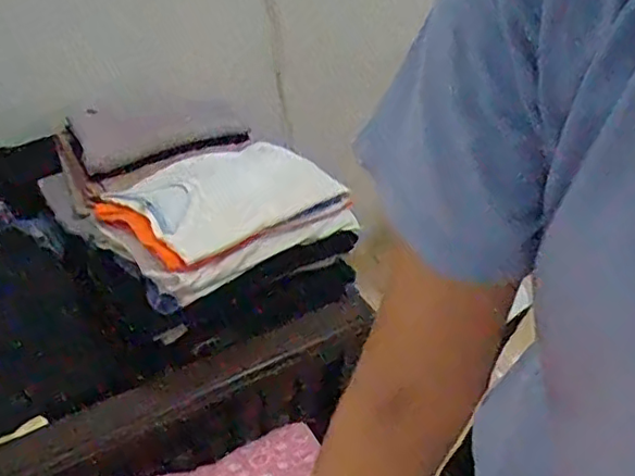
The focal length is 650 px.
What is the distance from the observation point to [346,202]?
0.945m

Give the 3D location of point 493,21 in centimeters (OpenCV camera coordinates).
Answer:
(8.6, -10.7, 32.1)

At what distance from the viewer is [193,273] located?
796mm

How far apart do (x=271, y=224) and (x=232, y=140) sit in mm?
360

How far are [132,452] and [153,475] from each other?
4.3 cm

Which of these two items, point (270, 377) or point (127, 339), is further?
point (270, 377)

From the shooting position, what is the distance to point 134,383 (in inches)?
32.51

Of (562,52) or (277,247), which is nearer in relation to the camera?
(562,52)

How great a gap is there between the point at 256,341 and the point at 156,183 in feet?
0.892

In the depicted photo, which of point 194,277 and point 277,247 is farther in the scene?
point 277,247

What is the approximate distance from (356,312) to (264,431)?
0.217 meters

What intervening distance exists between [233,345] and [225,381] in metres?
0.051

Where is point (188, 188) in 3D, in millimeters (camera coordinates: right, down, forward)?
(-179, -69, 907)

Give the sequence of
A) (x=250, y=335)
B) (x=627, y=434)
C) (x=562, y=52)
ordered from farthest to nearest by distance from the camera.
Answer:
1. (x=250, y=335)
2. (x=627, y=434)
3. (x=562, y=52)

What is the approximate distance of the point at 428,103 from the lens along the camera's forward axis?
0.330 m

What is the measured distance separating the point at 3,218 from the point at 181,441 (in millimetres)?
516

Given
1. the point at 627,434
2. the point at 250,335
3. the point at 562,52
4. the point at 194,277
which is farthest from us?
the point at 250,335

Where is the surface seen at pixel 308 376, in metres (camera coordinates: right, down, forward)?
(-0.013, 0.199, 0.935)

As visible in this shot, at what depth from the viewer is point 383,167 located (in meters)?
0.357

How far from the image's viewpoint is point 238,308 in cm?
87.8

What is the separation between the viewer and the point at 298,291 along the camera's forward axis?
0.928 meters

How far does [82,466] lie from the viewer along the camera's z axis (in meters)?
0.791

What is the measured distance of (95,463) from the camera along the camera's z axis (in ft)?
2.620
